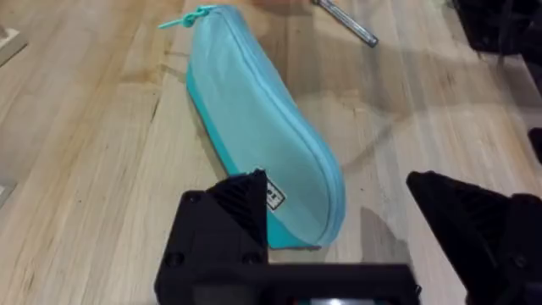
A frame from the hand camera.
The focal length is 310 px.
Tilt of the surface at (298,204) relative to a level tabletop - 58°
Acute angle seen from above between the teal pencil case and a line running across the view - 62°
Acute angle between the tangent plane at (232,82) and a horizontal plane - 60°
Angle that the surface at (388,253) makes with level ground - 0°
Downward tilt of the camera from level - 60°
